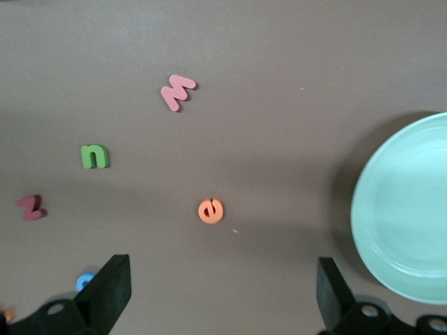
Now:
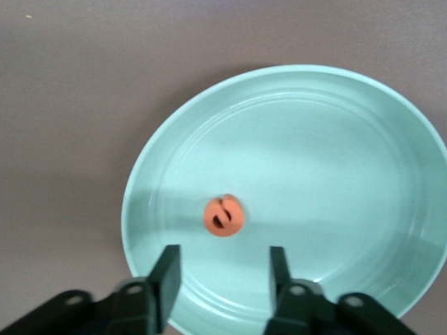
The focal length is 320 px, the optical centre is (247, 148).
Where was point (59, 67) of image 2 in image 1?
[311, 116]
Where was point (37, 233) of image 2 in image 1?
[280, 217]
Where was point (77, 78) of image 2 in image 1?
[320, 121]
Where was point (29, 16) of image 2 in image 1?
[300, 89]
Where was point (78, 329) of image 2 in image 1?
on the gripper
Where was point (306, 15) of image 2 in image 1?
out of view
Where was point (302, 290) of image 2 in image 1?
on the gripper
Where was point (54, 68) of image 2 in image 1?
[308, 116]
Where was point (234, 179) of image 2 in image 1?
[408, 179]
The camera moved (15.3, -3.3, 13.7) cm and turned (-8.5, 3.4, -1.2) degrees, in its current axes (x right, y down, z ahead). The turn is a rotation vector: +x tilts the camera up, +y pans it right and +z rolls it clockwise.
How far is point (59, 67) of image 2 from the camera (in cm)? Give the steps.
Match in image 1: (311, 116)
Lens distortion: small
Without the rotation = (311, 116) rotated by (8.5, -3.4, 1.2) degrees = (294, 69)
Shift in x = 294 - 59 = 235 px
Pixels from centre = 294 - 247 = 47 px
Depth = (focal length × move right - pixels from centre × move ahead) / shift = (320 × 15.3 - 47 × 13.7) / 235 = (4896 - 643.9) / 235 = 4252.1 / 235 = 18.1 cm
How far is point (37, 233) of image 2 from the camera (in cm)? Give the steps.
Match in image 1: (280, 217)
Lens distortion: small
Without the rotation = (280, 217) rotated by (8.5, -3.4, 1.2) degrees = (259, 169)
Shift in x = 259 - 37 = 222 px
Pixels from centre = 259 - 247 = 12 px
Depth = (focal length × move right - pixels from centre × move ahead) / shift = (320 × 15.3 - 12 × 13.7) / 222 = (4896 - 164.4) / 222 = 4731.6 / 222 = 21.3 cm
